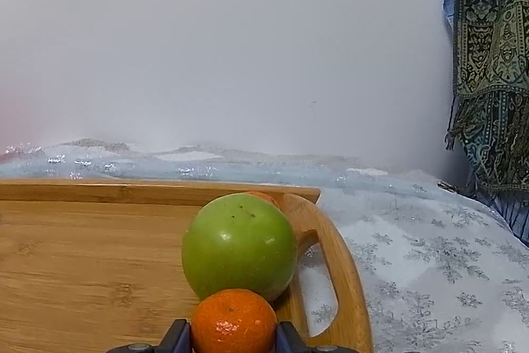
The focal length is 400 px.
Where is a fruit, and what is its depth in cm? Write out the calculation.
Pixel: (239, 242)
Opposite edges: (182, 245), (296, 248)
Apparent span = sqrt((296 - 182)^2 + (248 - 245)^2) = 114 px
Actual span: about 5.6 cm
Distance from the camera = focal length * actual span / apparent span = 400 * 5.6 / 114 = 19.6 cm
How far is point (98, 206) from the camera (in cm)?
31.0
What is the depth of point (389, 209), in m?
0.366
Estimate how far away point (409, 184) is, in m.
0.431
